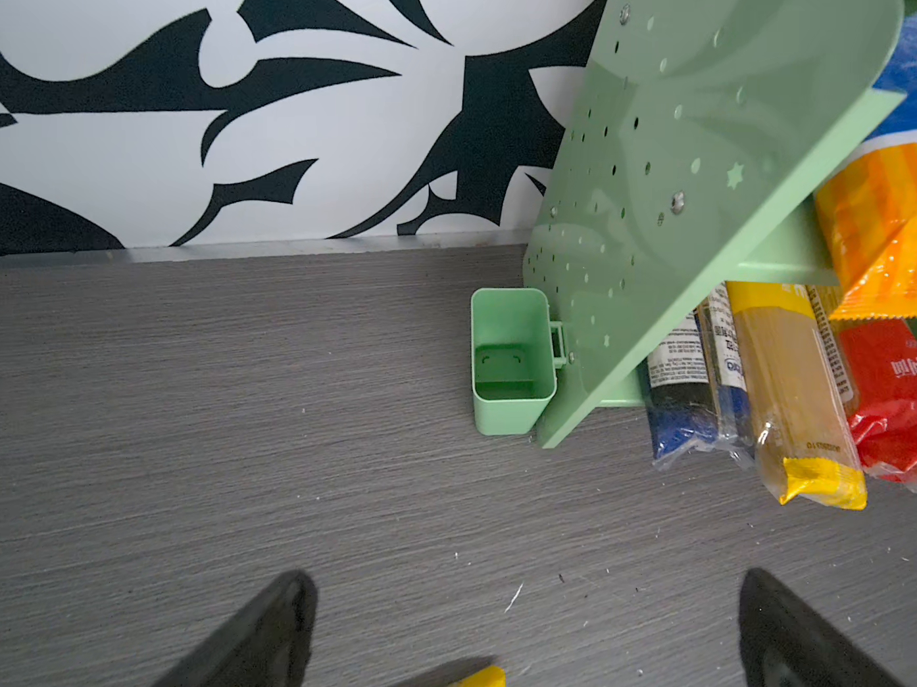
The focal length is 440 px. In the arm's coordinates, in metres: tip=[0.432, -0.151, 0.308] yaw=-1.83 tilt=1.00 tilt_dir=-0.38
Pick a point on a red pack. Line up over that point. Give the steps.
Red pack: at (906, 405)
Going straight down, the gripper lands at: (449, 612)
Error right in the picture ~ 0.290 m
Error up in the picture ~ 0.110 m
Picture right, in the arm's axes = (cos(yaw), sin(yaw)) = (cos(-1.83), sin(-1.83)) = (-0.256, -0.967)
Picture up, in the arm's axes = (-sin(yaw), cos(yaw)) = (0.967, -0.256)
Move = error right * picture right + error up * picture up = 0.290 * (-0.256, -0.967) + 0.110 * (0.967, -0.256) = (0.032, -0.309) m
Goal = tip + move = (0.432, -0.151) + (0.032, -0.309) = (0.464, -0.460) m
Distance to move = sqrt(0.032**2 + (-0.309)**2) = 0.311 m
Lined up before the move (within 0.02 m)? 0.311 >= 0.02, so no
